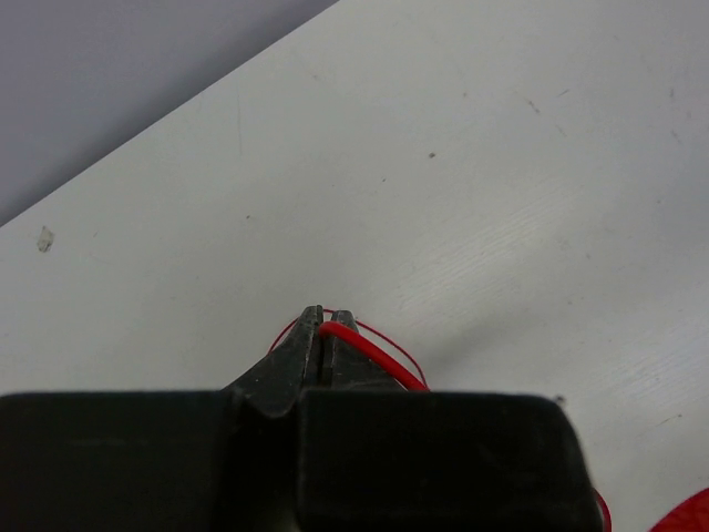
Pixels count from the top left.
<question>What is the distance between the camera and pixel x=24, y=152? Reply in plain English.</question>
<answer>I'd say 18.9 inches.</answer>
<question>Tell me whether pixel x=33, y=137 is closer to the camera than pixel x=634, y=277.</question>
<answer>No.</answer>
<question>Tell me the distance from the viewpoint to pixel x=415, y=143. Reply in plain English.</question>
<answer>Estimated at 18.0 inches.</answer>
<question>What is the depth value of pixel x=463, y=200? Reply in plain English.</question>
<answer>It's about 17.4 inches away.</answer>
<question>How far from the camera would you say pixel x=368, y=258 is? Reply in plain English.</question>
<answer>Maybe 17.8 inches.</answer>
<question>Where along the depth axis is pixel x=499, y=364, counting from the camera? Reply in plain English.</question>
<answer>Around 16.3 inches.</answer>
